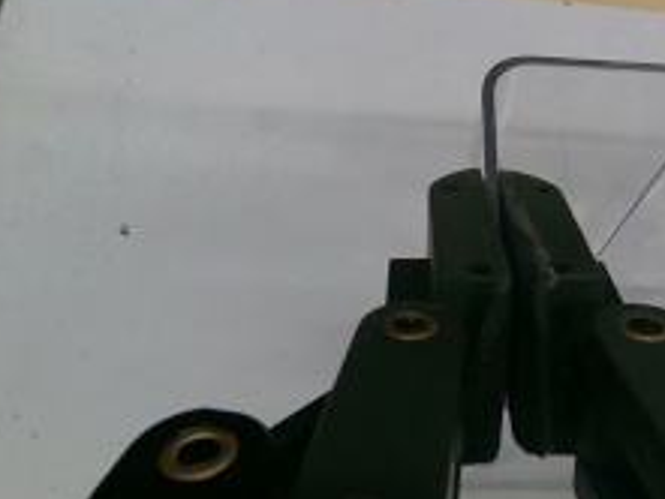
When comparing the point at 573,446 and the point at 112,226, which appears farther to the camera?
the point at 112,226

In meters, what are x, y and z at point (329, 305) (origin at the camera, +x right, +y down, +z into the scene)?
(0.000, 0.016, 0.197)

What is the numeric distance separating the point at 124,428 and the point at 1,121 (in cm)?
10.7

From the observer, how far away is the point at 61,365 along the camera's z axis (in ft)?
0.641

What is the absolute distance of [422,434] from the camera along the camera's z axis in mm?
61

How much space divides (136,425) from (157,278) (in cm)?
4.2

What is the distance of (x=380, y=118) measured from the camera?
0.219 meters

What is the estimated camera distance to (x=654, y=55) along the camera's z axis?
0.732 ft

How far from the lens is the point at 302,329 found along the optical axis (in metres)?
0.195

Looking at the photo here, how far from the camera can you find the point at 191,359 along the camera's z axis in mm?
194

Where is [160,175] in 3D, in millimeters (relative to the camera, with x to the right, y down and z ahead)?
(-52, -23, 215)

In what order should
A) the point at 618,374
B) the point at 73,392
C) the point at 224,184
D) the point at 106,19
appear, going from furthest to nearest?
the point at 106,19
the point at 224,184
the point at 73,392
the point at 618,374

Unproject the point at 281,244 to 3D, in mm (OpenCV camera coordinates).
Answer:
(-15, -2, 205)

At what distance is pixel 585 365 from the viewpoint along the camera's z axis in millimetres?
76

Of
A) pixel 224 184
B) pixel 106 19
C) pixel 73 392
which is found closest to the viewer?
pixel 73 392

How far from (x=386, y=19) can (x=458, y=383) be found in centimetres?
19.4

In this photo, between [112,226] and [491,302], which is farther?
[112,226]

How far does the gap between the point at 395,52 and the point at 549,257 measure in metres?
0.160

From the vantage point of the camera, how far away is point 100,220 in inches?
8.28

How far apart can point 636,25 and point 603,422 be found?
0.206 m

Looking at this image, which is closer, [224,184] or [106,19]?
[224,184]

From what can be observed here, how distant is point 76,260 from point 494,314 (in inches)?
6.13

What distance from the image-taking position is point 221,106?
8.79 inches
